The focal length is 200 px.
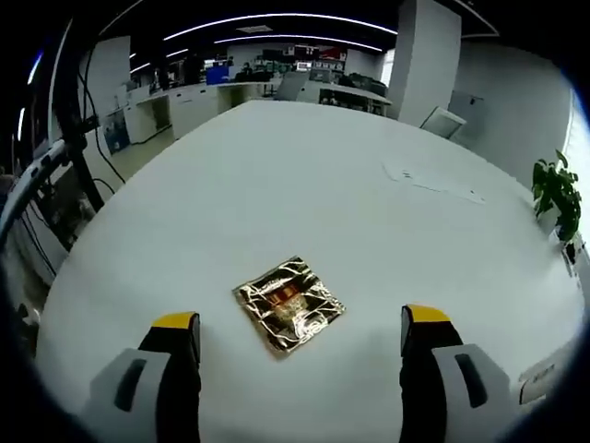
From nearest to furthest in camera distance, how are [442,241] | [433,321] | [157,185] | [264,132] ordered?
[433,321] < [442,241] < [157,185] < [264,132]

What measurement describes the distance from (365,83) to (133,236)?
403.0cm

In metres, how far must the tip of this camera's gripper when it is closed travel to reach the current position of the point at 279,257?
0.05

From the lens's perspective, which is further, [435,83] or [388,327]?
[435,83]

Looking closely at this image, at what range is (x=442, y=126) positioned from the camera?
0.80 metres

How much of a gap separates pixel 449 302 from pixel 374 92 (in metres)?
4.02

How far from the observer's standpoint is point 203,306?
0.13 m

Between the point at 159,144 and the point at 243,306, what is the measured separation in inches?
119.88

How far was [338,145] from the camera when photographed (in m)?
0.37

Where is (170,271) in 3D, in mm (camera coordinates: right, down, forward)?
(-116, 46, 142)

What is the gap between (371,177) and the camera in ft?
0.94

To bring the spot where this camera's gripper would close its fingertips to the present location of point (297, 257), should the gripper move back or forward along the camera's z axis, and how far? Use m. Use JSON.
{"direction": "forward", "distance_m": 0.043}

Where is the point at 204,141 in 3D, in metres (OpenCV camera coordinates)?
(-0.201, -0.167, 0.353)

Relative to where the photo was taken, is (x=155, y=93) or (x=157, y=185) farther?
(x=155, y=93)

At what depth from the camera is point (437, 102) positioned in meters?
1.79

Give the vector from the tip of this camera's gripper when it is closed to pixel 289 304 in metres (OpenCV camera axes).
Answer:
(-0.005, 0.011, 0.011)

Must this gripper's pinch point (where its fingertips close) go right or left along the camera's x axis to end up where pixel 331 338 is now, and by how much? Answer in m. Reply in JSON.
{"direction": "right", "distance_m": 0.025}

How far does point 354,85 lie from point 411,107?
1177 millimetres

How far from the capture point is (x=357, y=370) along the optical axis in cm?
10.0

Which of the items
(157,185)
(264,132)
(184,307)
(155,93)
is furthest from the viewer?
(155,93)

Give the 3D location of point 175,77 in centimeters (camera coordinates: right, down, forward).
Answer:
(-259.5, -300.3, 260.6)

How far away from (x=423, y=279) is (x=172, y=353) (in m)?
0.20

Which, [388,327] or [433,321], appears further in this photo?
[388,327]

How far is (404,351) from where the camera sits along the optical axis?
71 mm

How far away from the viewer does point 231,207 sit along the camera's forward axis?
0.688ft

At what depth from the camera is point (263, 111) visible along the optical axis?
568mm

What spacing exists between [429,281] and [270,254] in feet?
0.52
